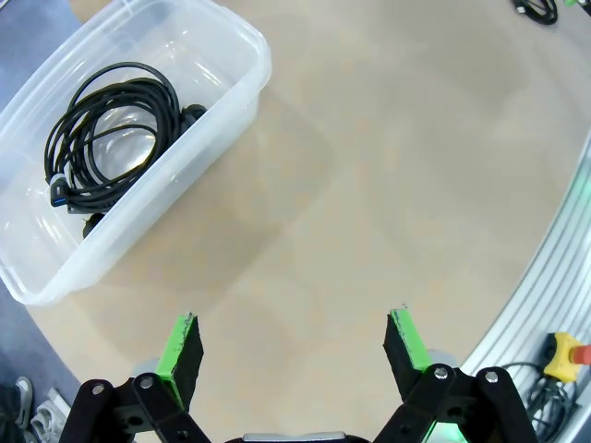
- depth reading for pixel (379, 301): 348 millimeters
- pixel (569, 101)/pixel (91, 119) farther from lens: Pixel (569, 101)
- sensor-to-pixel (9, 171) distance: 295 millimeters
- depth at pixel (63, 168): 313 millimeters
